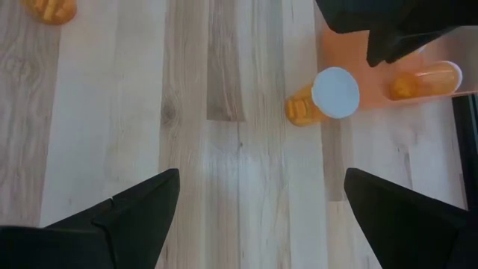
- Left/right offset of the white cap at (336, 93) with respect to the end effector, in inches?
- Should be 2.9 inches to the right.
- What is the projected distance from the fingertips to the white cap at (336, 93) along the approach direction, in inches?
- Roughly 4.5 inches ahead of the tips.
